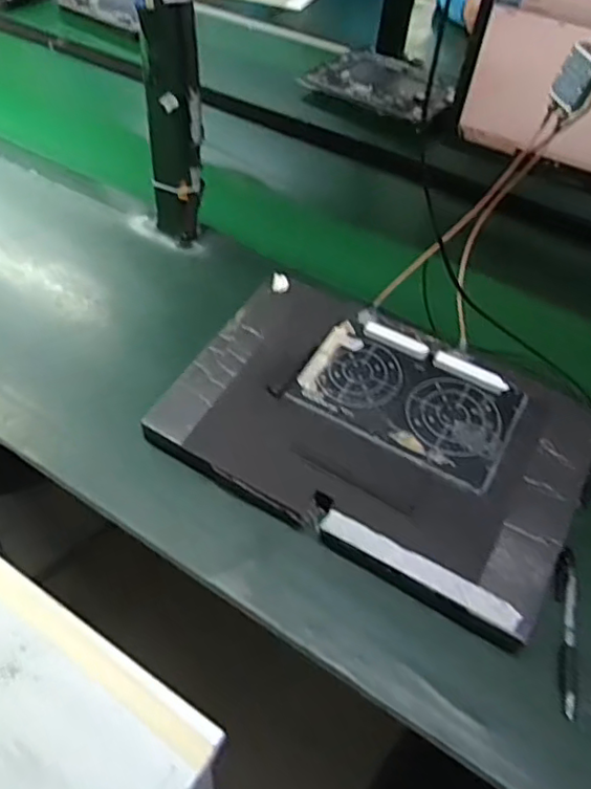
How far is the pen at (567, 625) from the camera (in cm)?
54.7
